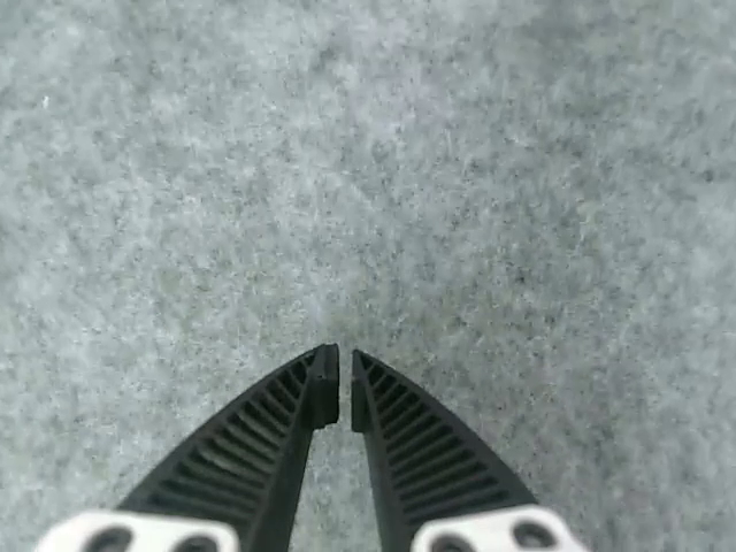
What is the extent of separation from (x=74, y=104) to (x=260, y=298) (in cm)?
7.9

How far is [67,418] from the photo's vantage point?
13.9 centimetres

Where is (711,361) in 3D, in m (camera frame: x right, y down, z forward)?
(0.086, 0.022, 0.134)

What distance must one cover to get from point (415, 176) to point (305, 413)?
0.228ft

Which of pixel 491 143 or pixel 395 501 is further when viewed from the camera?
pixel 491 143

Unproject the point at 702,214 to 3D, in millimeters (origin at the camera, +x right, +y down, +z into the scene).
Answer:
(86, -16, 138)

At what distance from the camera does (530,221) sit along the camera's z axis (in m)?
0.140

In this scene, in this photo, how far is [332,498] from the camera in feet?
0.437

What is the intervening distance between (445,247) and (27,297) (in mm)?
116

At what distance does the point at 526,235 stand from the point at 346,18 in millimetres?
80

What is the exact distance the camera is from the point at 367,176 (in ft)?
0.469

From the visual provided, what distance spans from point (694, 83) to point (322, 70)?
4.04 inches

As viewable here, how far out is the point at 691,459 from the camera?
13.1 centimetres

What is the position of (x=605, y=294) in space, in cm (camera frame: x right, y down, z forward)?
(6.0, 0.5, 13.7)

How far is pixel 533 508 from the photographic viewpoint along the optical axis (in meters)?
0.079

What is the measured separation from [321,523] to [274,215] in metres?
0.082

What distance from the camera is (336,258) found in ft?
0.462

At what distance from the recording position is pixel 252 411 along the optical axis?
0.106m

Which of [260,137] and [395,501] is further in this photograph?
[260,137]

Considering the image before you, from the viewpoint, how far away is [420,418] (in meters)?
0.104
